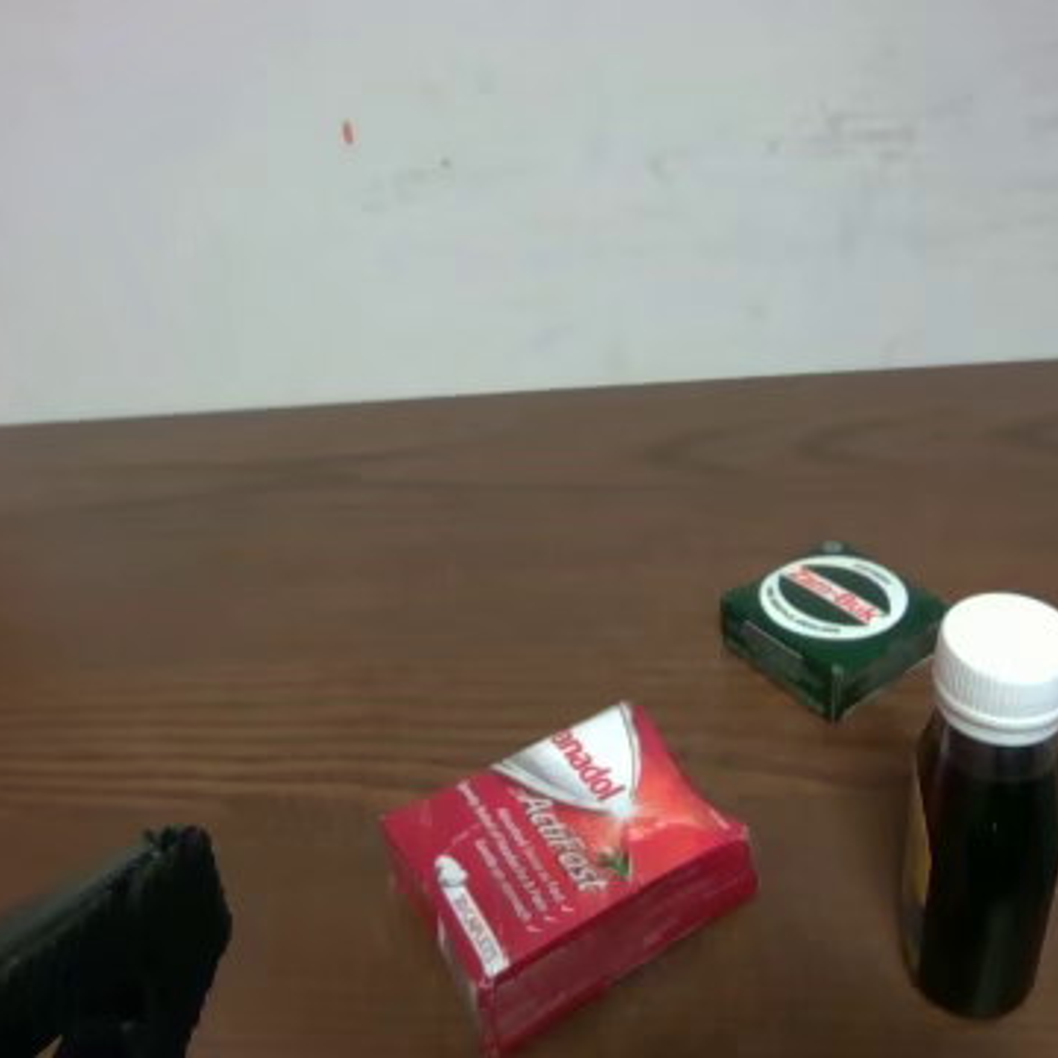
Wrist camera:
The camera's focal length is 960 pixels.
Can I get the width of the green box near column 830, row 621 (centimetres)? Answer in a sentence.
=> The breadth of the green box near column 830, row 621 is about 6.5 cm.
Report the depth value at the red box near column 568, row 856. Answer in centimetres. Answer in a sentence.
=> The estimated depth of the red box near column 568, row 856 from the camera is 26.3 cm.
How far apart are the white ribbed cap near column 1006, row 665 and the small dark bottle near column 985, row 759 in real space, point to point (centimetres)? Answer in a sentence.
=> Measured point to point, the white ribbed cap near column 1006, row 665 and the small dark bottle near column 985, row 759 are 2.4 cm apart.
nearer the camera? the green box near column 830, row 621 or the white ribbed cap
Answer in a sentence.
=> In the depth comparison of the green box near column 830, row 621 and the white ribbed cap, the closer one is the white ribbed cap.
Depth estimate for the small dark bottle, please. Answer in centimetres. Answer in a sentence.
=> The range from the camera to the small dark bottle is 21.0 cm.
